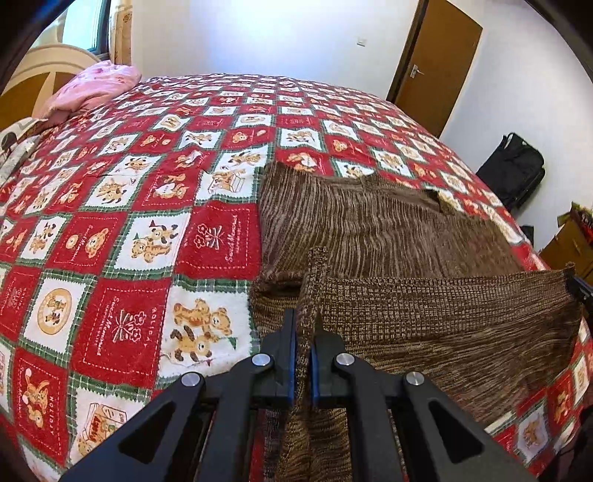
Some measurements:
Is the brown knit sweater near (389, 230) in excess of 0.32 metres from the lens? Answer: no
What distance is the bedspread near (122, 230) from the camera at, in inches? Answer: Somewhere near 7.6 inches.
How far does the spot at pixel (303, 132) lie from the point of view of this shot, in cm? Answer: I'd say 38.9 centimetres.
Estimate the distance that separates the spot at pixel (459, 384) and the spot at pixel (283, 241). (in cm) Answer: The distance is about 19.1 centimetres.
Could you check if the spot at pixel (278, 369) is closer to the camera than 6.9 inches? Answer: yes
